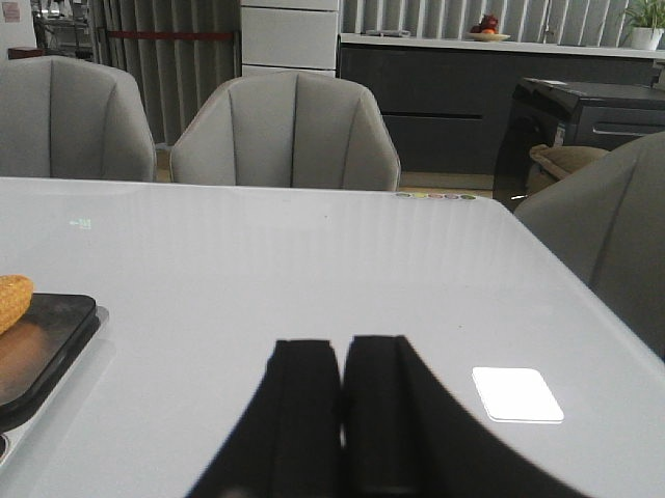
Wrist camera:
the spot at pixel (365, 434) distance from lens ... 0.089 m.
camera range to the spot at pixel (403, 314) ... 0.518 m.
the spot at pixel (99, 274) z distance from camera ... 0.564 m.
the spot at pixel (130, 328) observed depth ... 0.470 m.
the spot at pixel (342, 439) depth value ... 0.089 m.
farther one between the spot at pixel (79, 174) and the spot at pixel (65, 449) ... The spot at pixel (79, 174).
